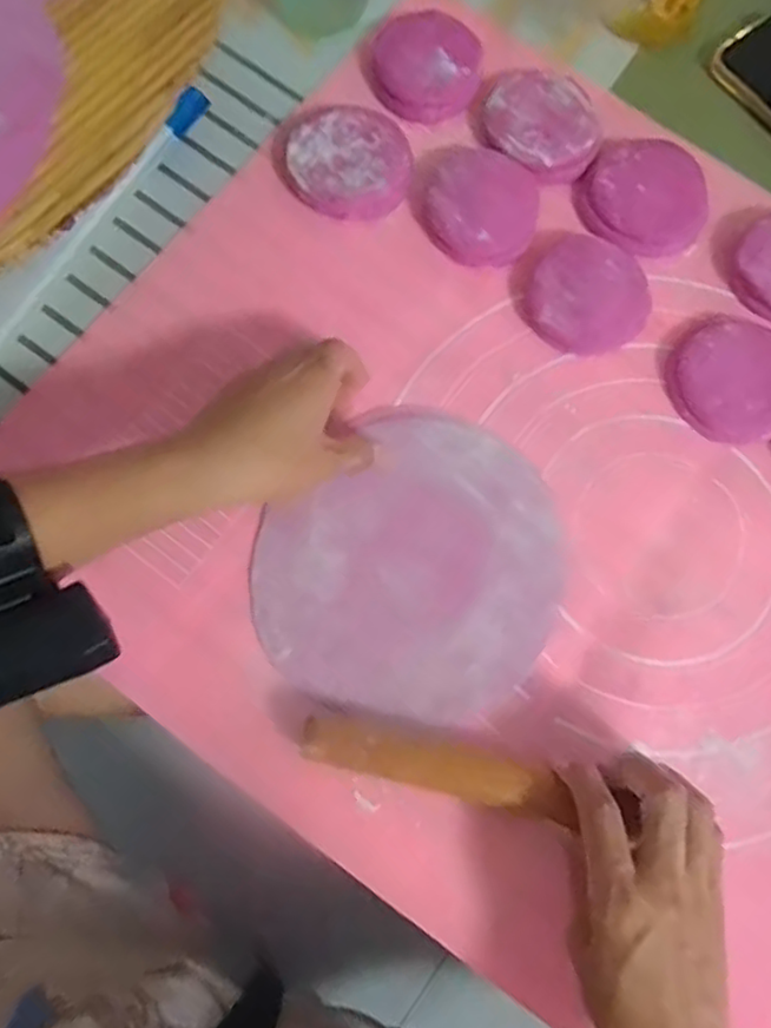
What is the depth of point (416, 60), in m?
0.477
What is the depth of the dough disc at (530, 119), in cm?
48.4
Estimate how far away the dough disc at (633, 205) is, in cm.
47.7
